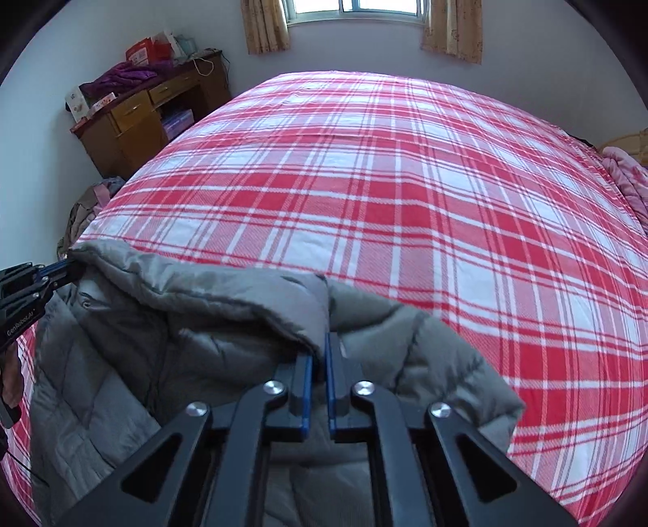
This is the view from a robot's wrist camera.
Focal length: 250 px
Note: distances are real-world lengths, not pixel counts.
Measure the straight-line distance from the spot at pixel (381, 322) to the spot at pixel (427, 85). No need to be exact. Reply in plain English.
Straight line: 92 cm.
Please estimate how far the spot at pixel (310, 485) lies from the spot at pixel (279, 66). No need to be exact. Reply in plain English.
About 216 cm, straight-line.
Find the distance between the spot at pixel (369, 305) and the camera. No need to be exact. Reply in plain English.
17 cm or so.
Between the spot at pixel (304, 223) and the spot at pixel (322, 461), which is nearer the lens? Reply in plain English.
The spot at pixel (322, 461) is closer to the camera.
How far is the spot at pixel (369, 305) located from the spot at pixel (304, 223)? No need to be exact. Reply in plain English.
The distance is about 13 cm.
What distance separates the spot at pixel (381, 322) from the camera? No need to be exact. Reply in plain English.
Somewhere near 16 cm.
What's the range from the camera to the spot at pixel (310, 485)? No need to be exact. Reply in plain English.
The spot at pixel (310, 485) sits about 9 cm away.
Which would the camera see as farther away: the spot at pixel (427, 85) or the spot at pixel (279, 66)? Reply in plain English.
The spot at pixel (279, 66) lies farther out.
